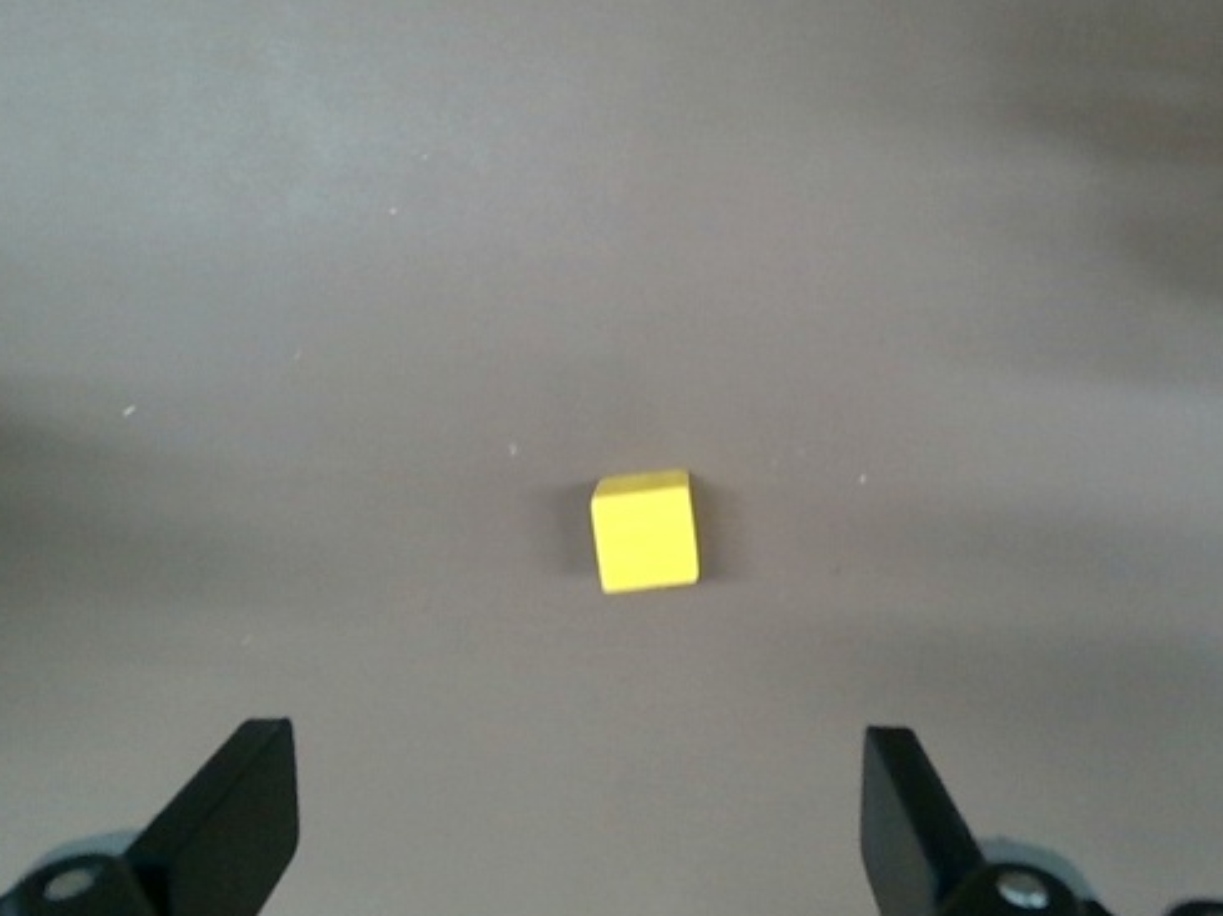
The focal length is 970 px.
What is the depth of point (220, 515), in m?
0.55
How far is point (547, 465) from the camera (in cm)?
53.2
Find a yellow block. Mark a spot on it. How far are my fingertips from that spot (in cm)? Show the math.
Where the fingertips would meet: at (589, 749), depth ≈ 16.4 cm
Yellow block: at (642, 520), depth ≈ 48.2 cm
Ahead = object depth - fingertip depth = 48.2 - 16.4 = 31.8 cm
Right of the fingertips ≈ 0.6 cm
Down from the fingertips ≈ 0.1 cm
Distance = √(ahead² + right² + down²) = √(31.8² + 0.6² + 0.1²) = 31.8 cm
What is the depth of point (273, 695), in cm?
56.0
